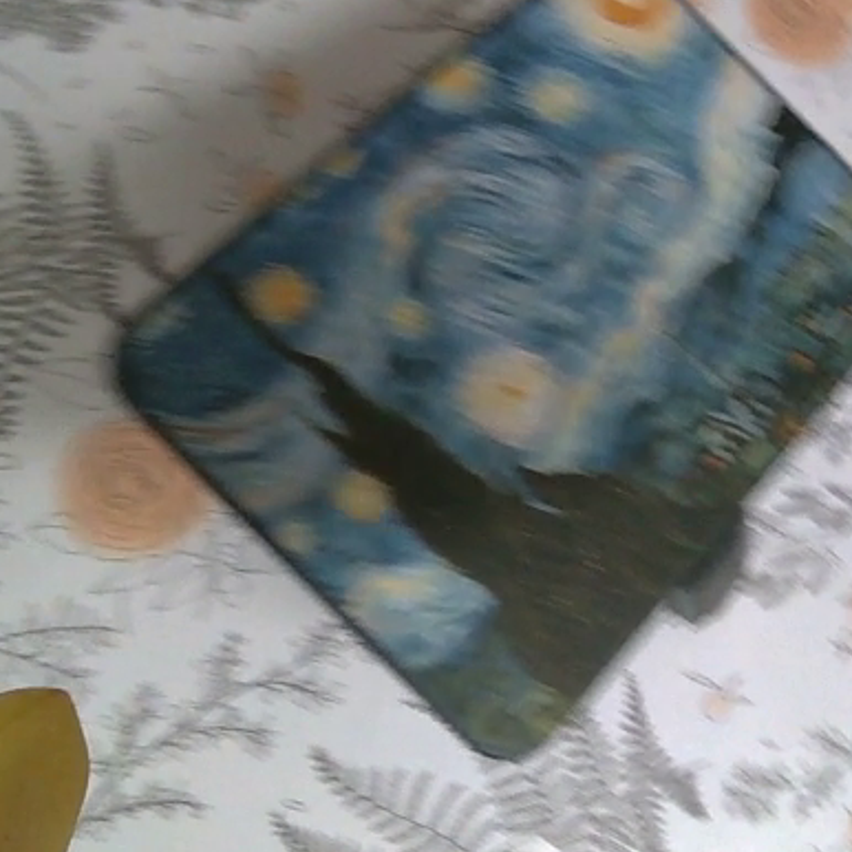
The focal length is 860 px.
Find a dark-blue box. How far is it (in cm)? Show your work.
Position in the image: (530, 338)
Opposite edges: (345, 138), (737, 533)
Size in pixels = √((737 - 345)² + (533 - 138)²) = 556 px
Real size ≈ 13.0 cm
Depth = focal length × real size / size in pixels = 860 × 13.0 / 556 = 20.1 cm
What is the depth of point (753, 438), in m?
0.207
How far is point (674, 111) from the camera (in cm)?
21.9
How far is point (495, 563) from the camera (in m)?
0.188
